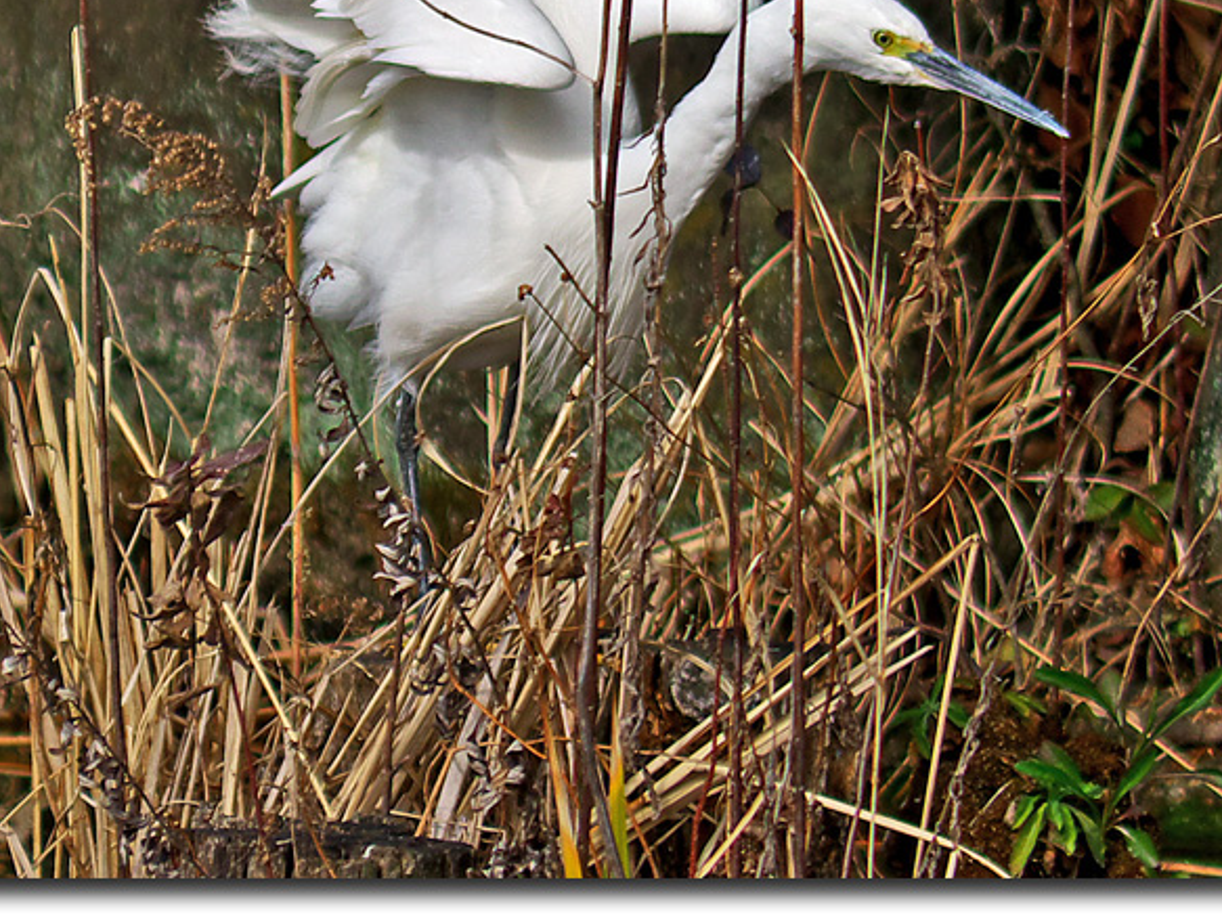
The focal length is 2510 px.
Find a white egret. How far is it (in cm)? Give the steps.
Position in the image: (516, 124)
Opposite edges: (290, 175), (1044, 112)
Span in the image = sqrt((1044 - 290)^2 + (175 - 112)^2) = 757 px
Real span ≈ 44.8 cm
Depth = focal length * real span / span in the image = 2510 * 44.8 / 757 = 148.5 cm
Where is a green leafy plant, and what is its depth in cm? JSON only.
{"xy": [1090, 799], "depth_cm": 126.0}
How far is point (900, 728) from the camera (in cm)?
132.7
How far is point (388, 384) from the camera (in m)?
1.587
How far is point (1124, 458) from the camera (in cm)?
148.5
